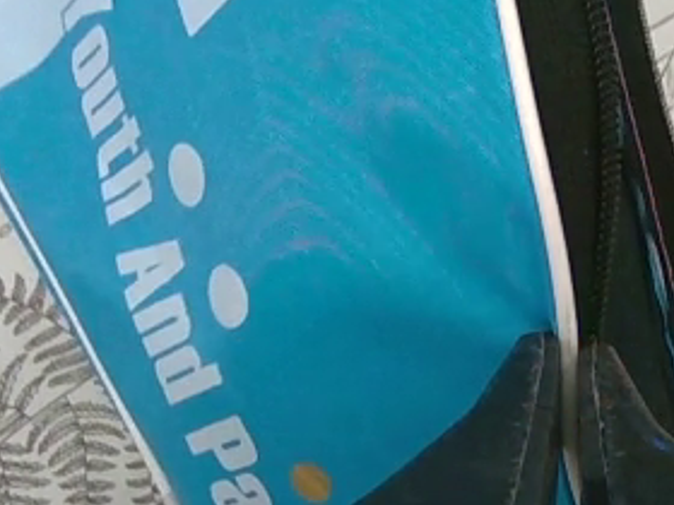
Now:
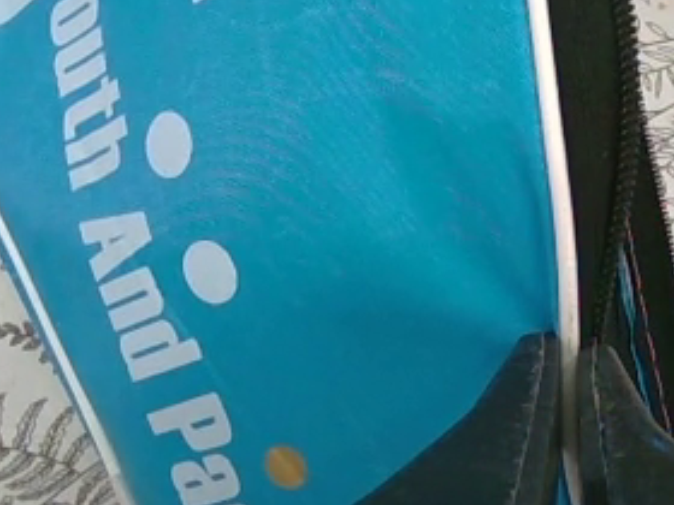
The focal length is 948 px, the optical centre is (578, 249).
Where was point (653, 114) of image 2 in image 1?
hidden
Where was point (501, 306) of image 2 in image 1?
moved
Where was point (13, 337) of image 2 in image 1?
out of view
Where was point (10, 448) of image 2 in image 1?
out of view
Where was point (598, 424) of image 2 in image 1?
on the gripper
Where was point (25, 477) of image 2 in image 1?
out of view
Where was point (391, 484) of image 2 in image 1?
on the gripper
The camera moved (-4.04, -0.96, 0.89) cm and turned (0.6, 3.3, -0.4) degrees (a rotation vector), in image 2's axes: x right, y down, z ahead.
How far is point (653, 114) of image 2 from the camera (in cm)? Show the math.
In image 1: hidden, so can't triangulate
Estimated depth ≈ 26.5 cm
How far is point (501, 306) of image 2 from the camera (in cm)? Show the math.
In image 1: it moved, so can't triangulate
Estimated depth ≈ 14.5 cm
